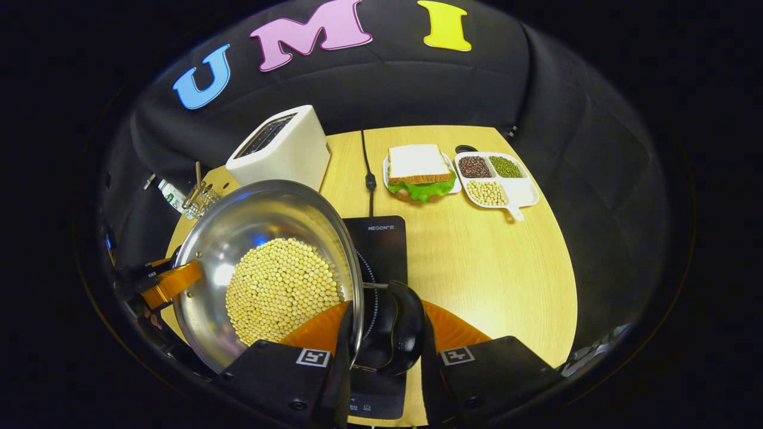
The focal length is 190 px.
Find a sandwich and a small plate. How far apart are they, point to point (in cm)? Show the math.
Sandwich: pixel (422, 174), depth ≈ 28.7 cm
Small plate: pixel (456, 188), depth ≈ 30.3 cm
Difference in the image plane ≈ 6.6 cm
Depth difference = 30.3 - 28.7 = 1.6 cm
Total distance = √(difference in the image plane² + depth difference²) = √(6.6² + 1.6²) = 6.8 cm
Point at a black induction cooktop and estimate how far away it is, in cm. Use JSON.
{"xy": [377, 233], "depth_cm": 24.7}
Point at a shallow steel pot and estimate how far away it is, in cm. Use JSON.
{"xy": [274, 209], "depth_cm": 19.3}
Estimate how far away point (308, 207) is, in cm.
16.8
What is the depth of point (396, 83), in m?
0.45
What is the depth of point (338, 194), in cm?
36.8
